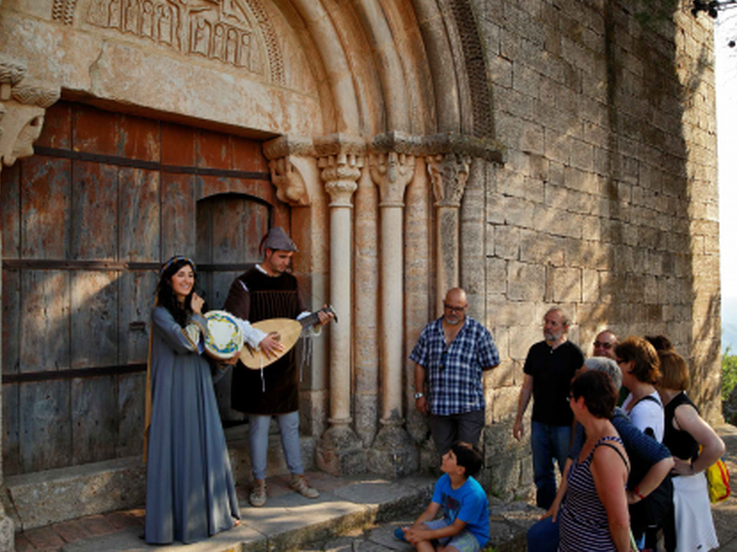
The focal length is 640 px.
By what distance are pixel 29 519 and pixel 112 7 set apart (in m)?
2.89

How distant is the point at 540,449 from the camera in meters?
4.39

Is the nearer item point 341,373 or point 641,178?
point 341,373

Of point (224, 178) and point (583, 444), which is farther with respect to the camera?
point (224, 178)

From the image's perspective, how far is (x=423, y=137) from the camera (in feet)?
15.9

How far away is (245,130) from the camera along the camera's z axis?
14.7 feet

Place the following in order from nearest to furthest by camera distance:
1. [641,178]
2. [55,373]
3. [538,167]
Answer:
[55,373] → [538,167] → [641,178]

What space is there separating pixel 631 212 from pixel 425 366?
3.74m

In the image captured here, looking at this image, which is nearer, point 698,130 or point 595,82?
point 595,82

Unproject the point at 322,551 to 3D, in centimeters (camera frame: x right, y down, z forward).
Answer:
(-25, 149, 344)

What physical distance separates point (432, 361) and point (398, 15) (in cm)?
257

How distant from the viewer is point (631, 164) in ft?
22.9

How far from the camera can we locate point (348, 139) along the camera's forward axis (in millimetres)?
4694

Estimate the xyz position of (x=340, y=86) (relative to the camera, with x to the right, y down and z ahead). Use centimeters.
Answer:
(-21, -140, 478)

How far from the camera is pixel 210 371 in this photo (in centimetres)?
362

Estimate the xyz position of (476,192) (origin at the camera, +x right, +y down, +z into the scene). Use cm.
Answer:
(84, -64, 496)

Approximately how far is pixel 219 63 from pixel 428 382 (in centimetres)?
260

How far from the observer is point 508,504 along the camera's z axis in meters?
4.39

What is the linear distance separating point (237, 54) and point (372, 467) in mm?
3031

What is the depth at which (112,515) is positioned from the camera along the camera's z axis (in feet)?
11.8

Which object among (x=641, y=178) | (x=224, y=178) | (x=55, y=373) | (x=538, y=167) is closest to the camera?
(x=55, y=373)

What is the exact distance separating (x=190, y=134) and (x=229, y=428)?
205cm

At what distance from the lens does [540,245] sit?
558cm
